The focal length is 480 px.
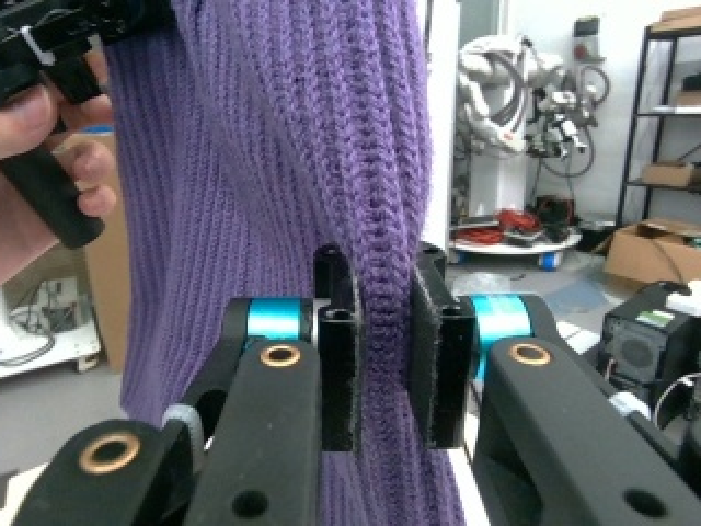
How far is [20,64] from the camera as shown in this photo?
15.8 cm

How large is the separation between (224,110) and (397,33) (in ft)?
0.19

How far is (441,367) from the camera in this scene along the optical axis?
0.279 feet

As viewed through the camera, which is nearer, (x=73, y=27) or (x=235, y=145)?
(x=235, y=145)

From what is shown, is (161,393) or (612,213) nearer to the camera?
(161,393)

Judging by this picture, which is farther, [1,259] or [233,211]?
[1,259]

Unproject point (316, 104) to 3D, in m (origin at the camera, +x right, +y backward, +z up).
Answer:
(-0.007, -0.094, 0.031)

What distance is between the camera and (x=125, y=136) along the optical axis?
7.41 inches

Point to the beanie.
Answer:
(301,141)

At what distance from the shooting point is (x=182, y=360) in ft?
0.57

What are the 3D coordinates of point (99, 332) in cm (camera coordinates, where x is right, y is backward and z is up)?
(-104.6, -192.8, -28.8)

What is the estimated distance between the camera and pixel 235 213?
0.527ft

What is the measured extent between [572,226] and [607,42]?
1.10 m

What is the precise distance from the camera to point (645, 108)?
107.36 inches

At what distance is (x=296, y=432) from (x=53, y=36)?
0.17m

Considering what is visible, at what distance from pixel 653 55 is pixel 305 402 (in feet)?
11.05

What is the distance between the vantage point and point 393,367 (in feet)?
0.33

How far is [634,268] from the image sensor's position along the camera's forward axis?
2297 millimetres
